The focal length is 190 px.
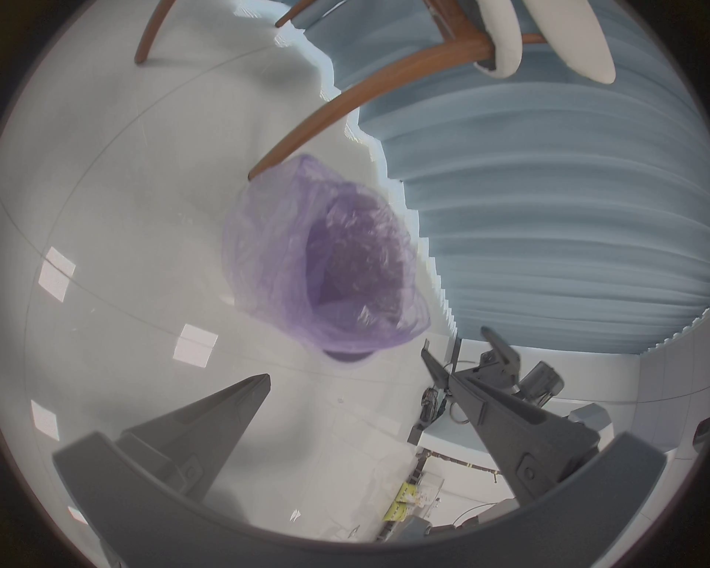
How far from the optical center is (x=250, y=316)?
0.347 m

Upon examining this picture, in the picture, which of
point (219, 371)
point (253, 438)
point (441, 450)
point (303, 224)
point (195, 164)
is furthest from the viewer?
point (441, 450)

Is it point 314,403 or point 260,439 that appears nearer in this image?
point 260,439

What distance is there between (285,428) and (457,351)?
267.9 centimetres

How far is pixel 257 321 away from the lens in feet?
1.178

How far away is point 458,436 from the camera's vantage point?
1.206 metres

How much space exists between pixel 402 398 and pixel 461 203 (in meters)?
1.090

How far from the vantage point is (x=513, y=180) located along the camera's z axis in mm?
508

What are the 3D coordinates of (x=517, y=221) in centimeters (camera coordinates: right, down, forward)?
(68.9, -27.2, 64.4)

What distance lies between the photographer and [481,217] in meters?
0.738

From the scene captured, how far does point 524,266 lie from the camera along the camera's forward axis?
2.787 ft

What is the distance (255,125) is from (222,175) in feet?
0.469

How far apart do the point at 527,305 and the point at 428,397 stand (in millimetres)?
1089

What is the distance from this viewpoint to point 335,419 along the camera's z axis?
22.22 inches

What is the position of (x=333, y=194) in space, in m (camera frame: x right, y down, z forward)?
(-0.023, -0.091, 0.180)

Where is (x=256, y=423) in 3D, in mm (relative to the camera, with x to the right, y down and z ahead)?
(-227, 315, 346)

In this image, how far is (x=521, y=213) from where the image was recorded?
2.053 ft

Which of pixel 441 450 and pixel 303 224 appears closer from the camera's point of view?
pixel 303 224

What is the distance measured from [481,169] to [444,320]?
1409 millimetres

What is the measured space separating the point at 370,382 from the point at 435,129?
964 millimetres

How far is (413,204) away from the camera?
0.774 m

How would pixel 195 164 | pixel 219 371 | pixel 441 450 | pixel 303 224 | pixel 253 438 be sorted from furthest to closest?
pixel 441 450 → pixel 253 438 → pixel 219 371 → pixel 195 164 → pixel 303 224

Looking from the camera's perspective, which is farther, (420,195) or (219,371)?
(420,195)
